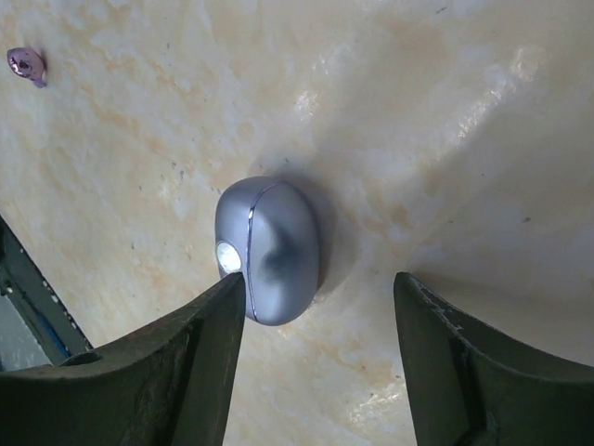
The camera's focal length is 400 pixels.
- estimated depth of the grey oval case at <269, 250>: 6 inches
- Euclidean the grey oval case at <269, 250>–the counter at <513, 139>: 3 inches
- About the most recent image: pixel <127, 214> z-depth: 11 inches
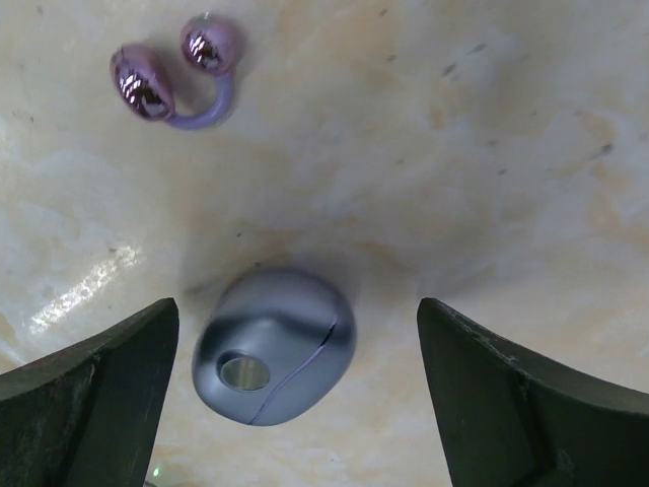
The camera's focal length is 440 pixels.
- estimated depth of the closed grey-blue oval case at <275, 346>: 5 inches
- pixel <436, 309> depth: 5 inches
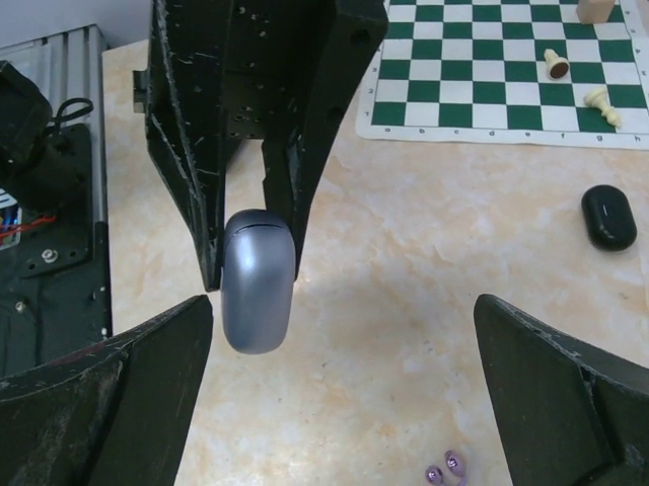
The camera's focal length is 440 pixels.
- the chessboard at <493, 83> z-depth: 20 inches
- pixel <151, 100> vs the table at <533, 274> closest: pixel <151, 100>
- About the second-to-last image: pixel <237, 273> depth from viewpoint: 6 inches
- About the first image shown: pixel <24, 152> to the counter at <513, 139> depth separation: 9 inches
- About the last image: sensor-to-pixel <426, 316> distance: 15 inches
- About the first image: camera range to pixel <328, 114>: 6 inches
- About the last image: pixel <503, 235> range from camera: 16 inches
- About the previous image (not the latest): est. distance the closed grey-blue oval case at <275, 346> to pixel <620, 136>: 5 inches
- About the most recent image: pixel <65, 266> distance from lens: 18 inches
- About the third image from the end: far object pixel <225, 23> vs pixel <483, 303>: pixel <225, 23>
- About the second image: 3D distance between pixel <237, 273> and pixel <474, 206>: 3 inches
